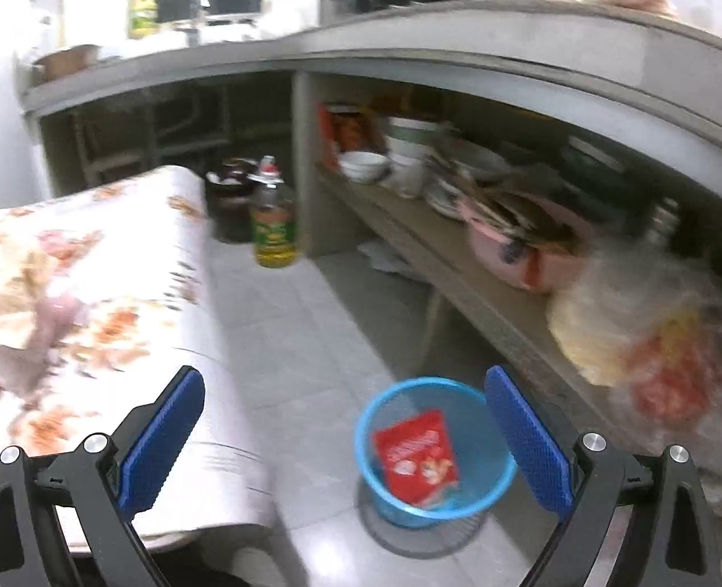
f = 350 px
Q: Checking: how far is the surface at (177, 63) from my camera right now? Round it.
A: 81 centimetres
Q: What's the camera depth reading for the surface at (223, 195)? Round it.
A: 114 centimetres
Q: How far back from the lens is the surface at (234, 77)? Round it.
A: 115 centimetres
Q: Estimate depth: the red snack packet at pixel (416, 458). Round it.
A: 57 centimetres
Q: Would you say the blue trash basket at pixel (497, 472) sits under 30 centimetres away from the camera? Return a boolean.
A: False
